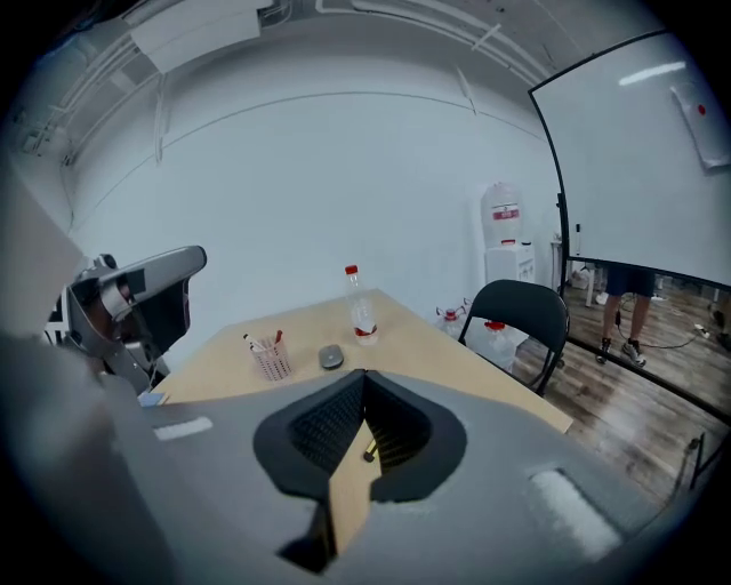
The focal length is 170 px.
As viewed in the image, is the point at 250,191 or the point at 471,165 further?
the point at 471,165

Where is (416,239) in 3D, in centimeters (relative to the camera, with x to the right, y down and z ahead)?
(30.4, -29.8, 102.9)

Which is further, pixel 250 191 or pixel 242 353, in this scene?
pixel 250 191

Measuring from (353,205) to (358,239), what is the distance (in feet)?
0.640

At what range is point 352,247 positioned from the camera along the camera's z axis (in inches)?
37.70

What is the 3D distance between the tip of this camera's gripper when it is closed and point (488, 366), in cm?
31.7

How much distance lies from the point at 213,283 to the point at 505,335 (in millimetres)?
1655

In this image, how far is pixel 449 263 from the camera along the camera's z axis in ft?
3.651

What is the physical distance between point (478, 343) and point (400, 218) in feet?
2.718

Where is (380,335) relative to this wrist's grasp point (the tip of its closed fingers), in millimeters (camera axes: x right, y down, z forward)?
(48, 90, 398)

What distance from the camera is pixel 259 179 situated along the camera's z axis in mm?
767

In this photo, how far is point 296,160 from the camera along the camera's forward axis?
0.788m

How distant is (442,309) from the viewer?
1168 mm

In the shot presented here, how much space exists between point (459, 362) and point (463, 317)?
31.68 inches

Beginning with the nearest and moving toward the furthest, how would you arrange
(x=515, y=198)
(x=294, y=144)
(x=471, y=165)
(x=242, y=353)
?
(x=242, y=353) < (x=294, y=144) < (x=515, y=198) < (x=471, y=165)

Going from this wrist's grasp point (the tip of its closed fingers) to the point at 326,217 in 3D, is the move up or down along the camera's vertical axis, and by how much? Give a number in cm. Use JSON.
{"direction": "up", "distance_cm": 43.4}

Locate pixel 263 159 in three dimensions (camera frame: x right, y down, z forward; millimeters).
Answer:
(-577, -711, 743)

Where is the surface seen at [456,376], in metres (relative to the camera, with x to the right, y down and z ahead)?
(0.169, 0.169, 0.287)

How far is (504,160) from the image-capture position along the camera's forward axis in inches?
41.68

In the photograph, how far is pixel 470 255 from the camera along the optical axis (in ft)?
3.740

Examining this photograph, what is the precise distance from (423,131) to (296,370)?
145.5 centimetres

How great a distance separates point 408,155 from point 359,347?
111.8 centimetres

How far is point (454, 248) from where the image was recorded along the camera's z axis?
110.0cm

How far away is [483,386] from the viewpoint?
0.242 meters

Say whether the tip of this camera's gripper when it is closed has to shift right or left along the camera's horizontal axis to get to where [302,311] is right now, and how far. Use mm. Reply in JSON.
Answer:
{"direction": "left", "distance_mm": 342}

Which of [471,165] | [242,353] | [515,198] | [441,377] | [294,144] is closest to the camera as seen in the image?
[441,377]

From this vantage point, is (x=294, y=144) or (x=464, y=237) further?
(x=464, y=237)
